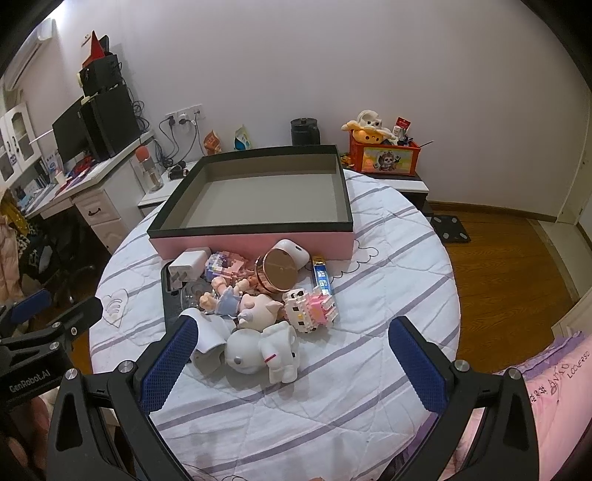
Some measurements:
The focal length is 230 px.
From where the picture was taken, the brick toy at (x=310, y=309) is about 8 inches away.
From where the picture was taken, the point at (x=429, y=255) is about 11 inches away.
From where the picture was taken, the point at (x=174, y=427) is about 6 inches away.
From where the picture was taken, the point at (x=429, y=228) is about 12 inches away.
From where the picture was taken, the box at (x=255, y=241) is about 11 inches away.
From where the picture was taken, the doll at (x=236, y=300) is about 9 inches away.
